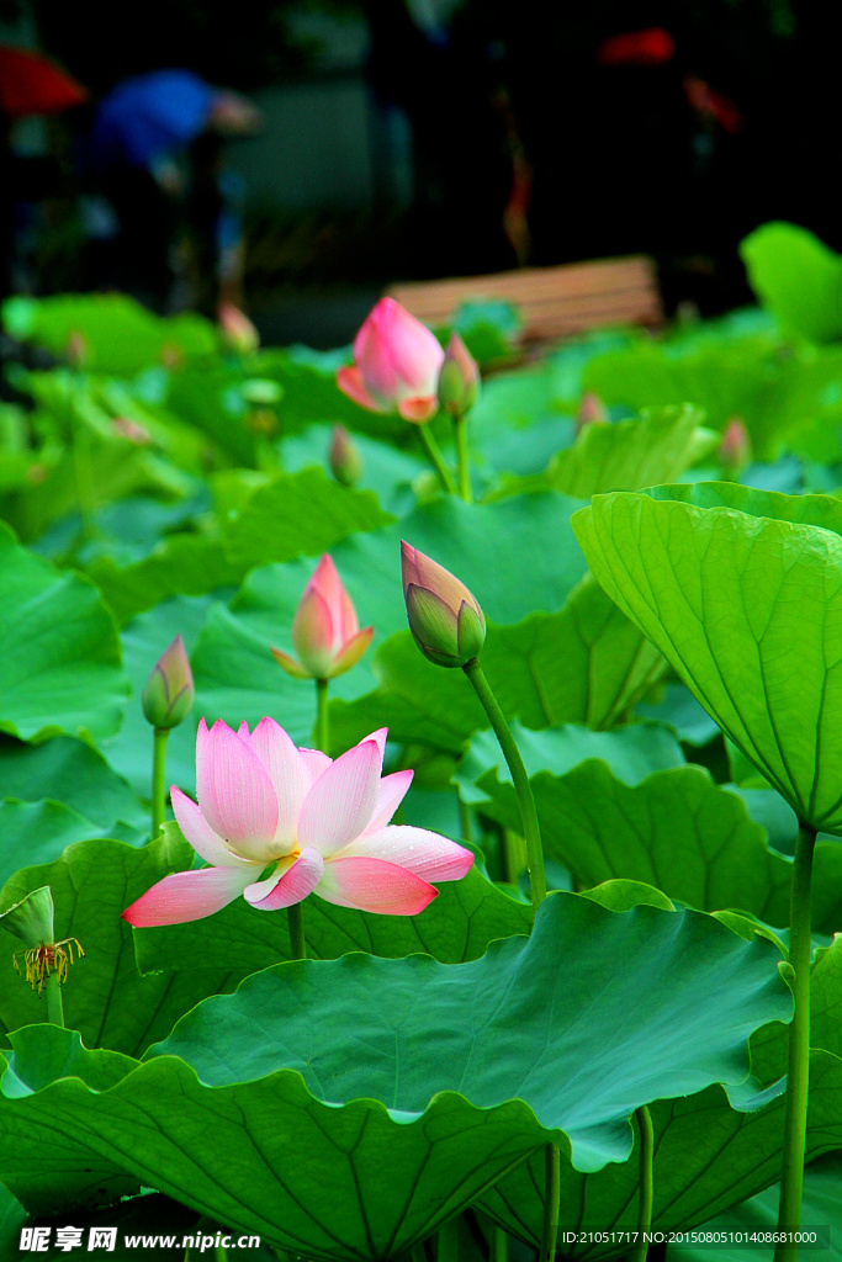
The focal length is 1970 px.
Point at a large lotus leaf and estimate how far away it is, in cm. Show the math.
Position in the image: (339, 931)
Opposite edges: (136, 949), (529, 915)
Size in pixels = √((529 - 136)² + (949 - 915)²) = 394 px
True size ≈ 27.9 cm
Depth = focal length · true size / size in pixels = 1970 · 27.9 / 394 = 139.5 cm
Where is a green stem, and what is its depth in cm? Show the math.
Position in the image: (798, 1040)
Opposite edges: (790, 1260), (805, 825)
Size in pixels = √((805 - 790)² + (1260 - 825)²) = 435 px
True size ≈ 26.9 cm
Depth = focal length · true size / size in pixels = 1970 · 26.9 / 435 = 121.8 cm
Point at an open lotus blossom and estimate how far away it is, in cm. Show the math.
Position in the image: (297, 832)
Opposite edges: (180, 827), (471, 854)
Size in pixels = √((471 - 180)² + (854 - 827)²) = 292 px
True size ≈ 18.7 cm
Depth = focal length · true size / size in pixels = 1970 · 18.7 / 292 = 126.2 cm
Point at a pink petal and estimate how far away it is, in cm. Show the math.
Position in the image: (236, 794)
Opposite edges: (213, 725), (264, 860)
Size in pixels = √((264 - 213)² + (860 - 725)²) = 144 px
True size ≈ 9.2 cm
Depth = focal length · true size / size in pixels = 1970 · 9.2 / 144 = 125.9 cm
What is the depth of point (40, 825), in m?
1.557
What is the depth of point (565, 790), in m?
1.499
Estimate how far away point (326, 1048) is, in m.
1.262
